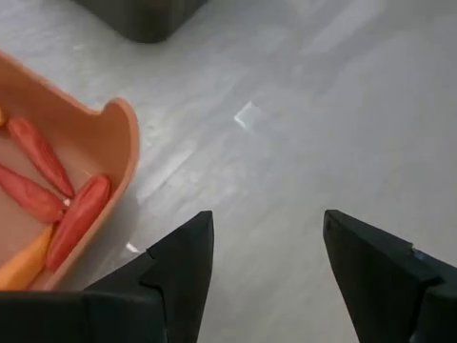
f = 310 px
Prompt: How far to the left or right of where the gripper is pointing is the small red pepper located at (36, 199)? Measure in mm.
Response: 123 mm left

Prompt: Report the distance the small red pepper located at (36, 199) lies ahead of the fingertips along the gripper's heading. Measure in mm.
Response: roughly 58 mm

